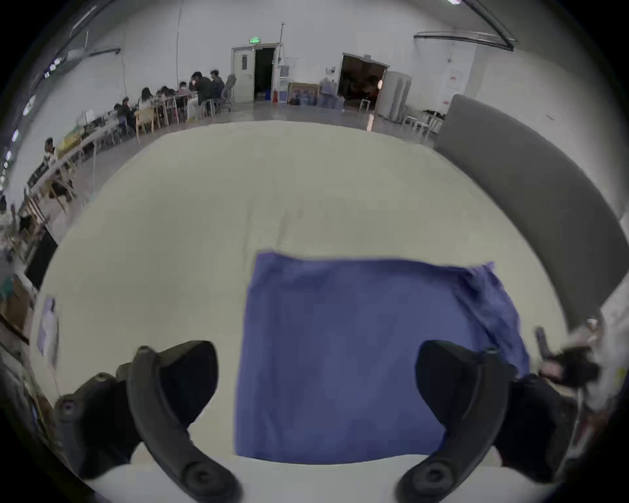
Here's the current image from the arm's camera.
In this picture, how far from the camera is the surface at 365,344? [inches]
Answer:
8.6
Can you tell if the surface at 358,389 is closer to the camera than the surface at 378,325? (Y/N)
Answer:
Y
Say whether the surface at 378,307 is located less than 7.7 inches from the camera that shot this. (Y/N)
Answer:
N
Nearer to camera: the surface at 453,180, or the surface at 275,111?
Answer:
surface at 453,180
